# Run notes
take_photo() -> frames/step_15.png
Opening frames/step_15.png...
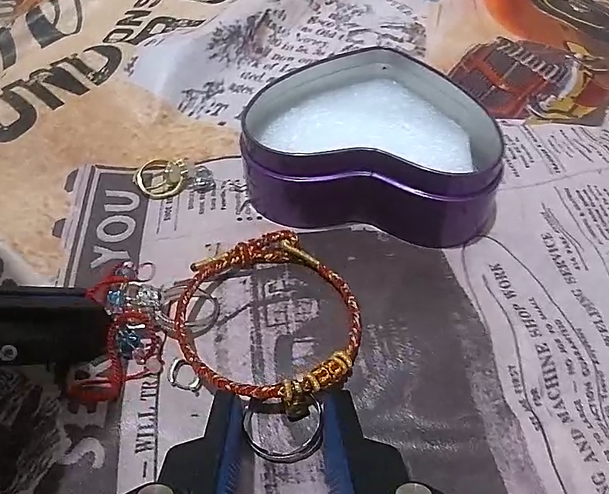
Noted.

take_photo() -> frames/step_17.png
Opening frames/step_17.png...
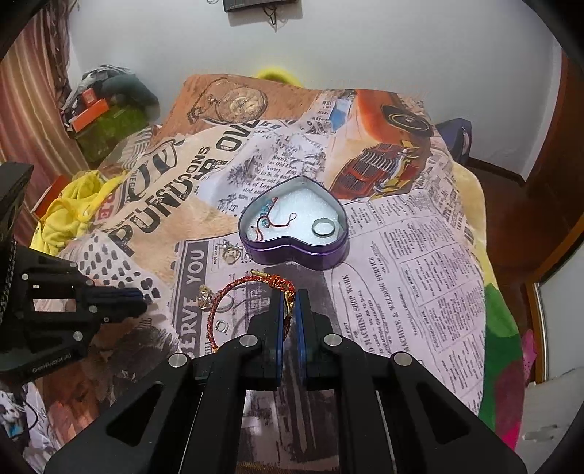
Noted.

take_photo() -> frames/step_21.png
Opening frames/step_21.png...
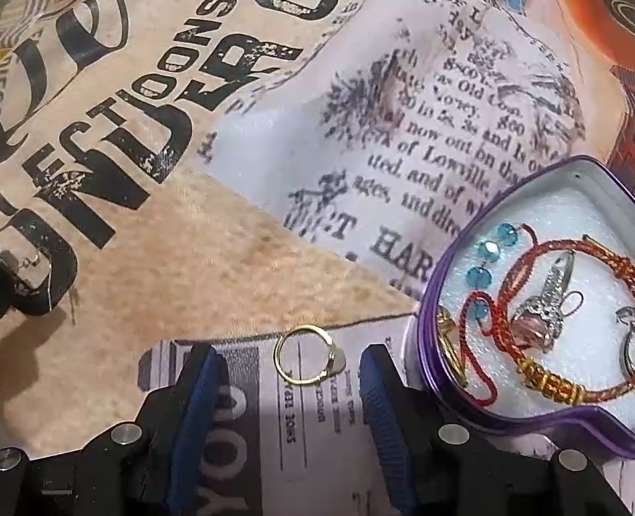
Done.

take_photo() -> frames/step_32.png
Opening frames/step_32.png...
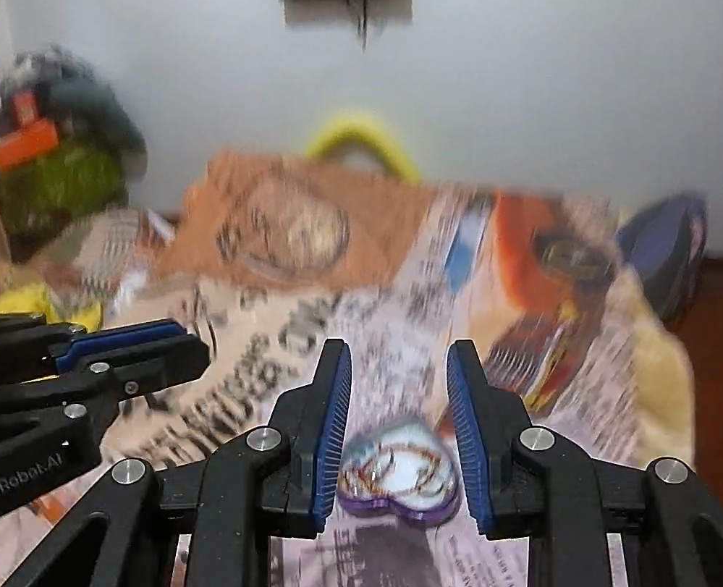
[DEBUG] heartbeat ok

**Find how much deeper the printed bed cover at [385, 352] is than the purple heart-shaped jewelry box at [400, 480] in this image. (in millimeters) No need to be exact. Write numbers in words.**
one hundred twenty millimetres

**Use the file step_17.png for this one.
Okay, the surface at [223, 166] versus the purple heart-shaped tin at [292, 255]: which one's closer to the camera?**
the purple heart-shaped tin at [292, 255]

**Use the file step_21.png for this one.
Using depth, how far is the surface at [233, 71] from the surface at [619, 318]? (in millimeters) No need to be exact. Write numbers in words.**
one hundred seventy-eight millimetres

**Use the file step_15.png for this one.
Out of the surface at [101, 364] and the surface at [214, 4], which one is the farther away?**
the surface at [214, 4]

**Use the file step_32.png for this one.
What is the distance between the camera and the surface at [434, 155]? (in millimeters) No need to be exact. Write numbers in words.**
one thousand four hundred twenty-five millimetres

